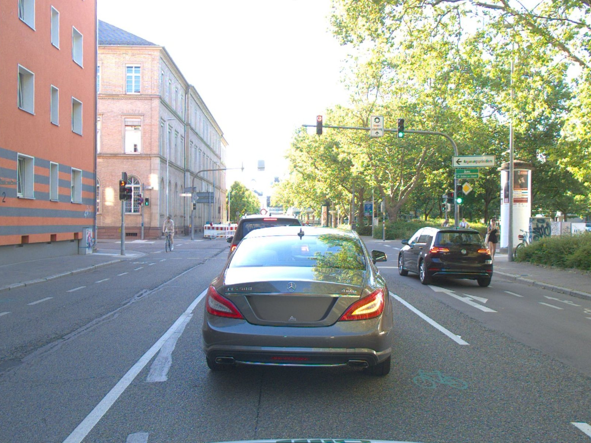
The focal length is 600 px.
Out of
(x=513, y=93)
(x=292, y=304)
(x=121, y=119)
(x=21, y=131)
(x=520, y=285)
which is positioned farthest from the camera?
(x=121, y=119)

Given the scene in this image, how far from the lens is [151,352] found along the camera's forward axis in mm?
7129

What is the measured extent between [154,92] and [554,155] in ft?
106

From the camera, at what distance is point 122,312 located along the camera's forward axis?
10.2m

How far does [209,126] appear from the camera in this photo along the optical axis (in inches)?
2877

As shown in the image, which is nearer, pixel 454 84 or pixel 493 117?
pixel 454 84

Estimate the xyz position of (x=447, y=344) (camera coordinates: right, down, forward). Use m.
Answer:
(1.92, 1.48, 7.55)

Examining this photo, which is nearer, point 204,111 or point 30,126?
point 30,126

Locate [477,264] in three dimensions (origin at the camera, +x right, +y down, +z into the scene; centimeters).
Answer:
(434, 97, 1430)

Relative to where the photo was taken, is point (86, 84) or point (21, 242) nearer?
point (21, 242)

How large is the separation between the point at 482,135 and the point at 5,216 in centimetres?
3669

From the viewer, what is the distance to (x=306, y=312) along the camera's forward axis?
5.19m

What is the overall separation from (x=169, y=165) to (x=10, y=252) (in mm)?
29678

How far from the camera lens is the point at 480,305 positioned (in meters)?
11.4

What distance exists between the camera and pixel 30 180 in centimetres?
2038

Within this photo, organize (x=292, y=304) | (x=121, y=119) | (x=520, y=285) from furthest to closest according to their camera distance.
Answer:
1. (x=121, y=119)
2. (x=520, y=285)
3. (x=292, y=304)

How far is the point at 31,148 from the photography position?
65.9 ft

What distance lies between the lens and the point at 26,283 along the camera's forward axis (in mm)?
14488

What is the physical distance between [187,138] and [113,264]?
36.1 meters

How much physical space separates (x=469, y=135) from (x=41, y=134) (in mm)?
34677

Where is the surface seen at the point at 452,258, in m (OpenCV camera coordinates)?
(3.79, 0.85, 14.44)

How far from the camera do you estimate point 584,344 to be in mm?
7835

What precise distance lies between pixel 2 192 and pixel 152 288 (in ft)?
24.1
